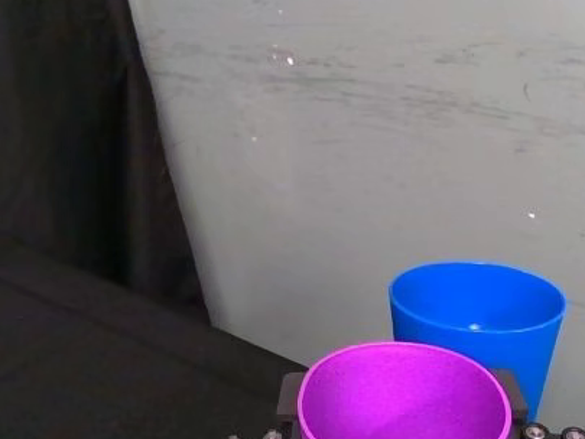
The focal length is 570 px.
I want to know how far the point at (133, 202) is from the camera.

About 91.5 centimetres from the camera.

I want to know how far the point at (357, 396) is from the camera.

About 16.4 centimetres from the camera.

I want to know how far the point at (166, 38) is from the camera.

About 86.2 centimetres from the camera.

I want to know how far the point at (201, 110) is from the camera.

About 86.9 centimetres from the camera.

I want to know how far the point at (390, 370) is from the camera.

About 16.2 centimetres from the camera.

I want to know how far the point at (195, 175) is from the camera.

About 94.2 centimetres from the camera.

